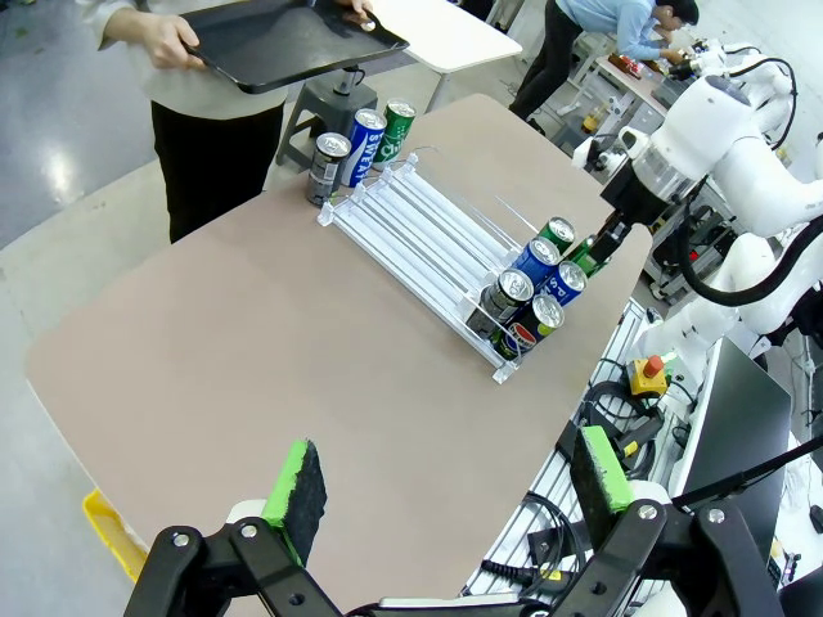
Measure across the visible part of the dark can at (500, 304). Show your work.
Real size ≈ 5.1 cm
Endpoints: (485, 288), (510, 315)
Size in pixels = √((510 - 485)² + (315 - 288)²) = 37 px
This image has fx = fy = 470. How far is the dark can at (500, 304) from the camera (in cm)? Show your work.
Distance = focal length × real size / size in pixels = 470 × 5.1 / 37 = 64.8 cm
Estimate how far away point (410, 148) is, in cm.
88.9
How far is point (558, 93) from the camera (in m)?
3.493
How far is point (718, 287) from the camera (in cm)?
85.4
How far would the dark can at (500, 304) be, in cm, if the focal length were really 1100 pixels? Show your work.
Distance = focal length × real size / size in pixels = 1100 × 5.1 / 37 = 151.6 cm
